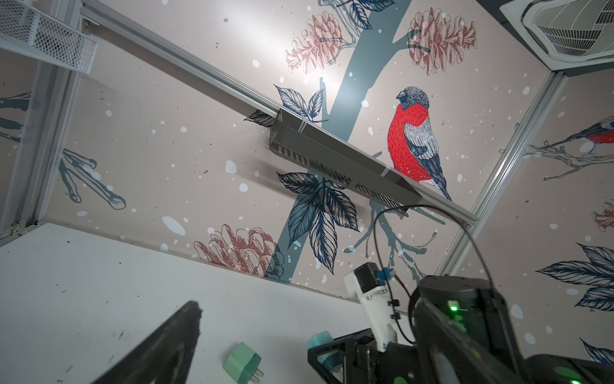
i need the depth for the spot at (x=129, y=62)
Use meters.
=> 0.459
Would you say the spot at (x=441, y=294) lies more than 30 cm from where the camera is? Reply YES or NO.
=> NO
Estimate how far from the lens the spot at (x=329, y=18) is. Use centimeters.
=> 54.7
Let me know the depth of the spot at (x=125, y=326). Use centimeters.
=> 34.5
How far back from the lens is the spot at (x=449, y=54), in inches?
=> 25.7
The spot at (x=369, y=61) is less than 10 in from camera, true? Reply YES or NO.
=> NO
